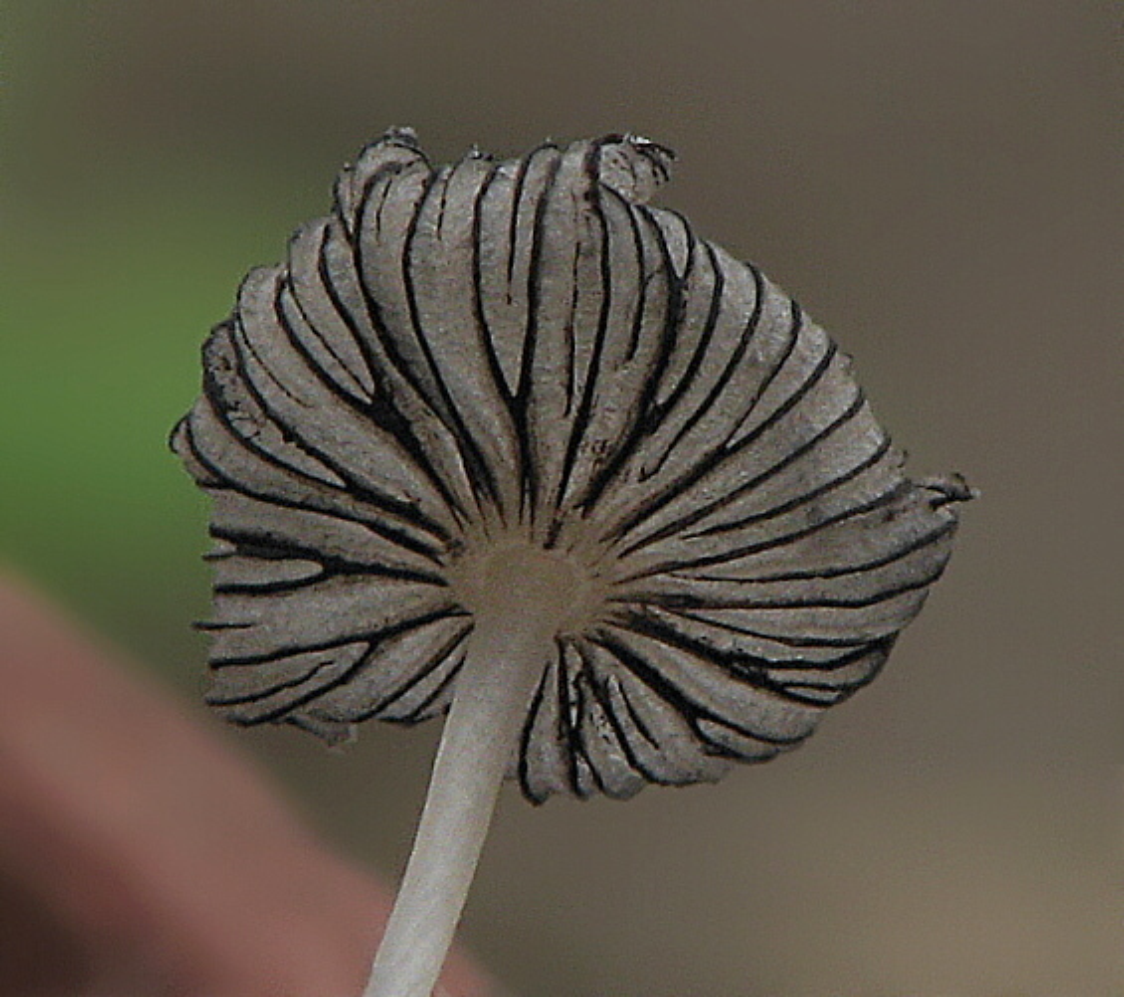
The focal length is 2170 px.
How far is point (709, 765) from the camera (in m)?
0.048
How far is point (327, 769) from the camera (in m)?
0.053
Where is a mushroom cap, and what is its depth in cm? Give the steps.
Location: (550, 452)
Endpoints: (203, 357), (920, 596)
Size in the image = sqrt((920 - 203)**2 + (596 - 357)**2) = 756 px
Actual size ~ 1.4 cm
Depth = focal length * actual size / size in the image = 2170 * 1.4 / 756 = 4.0 cm
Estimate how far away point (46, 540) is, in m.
0.053
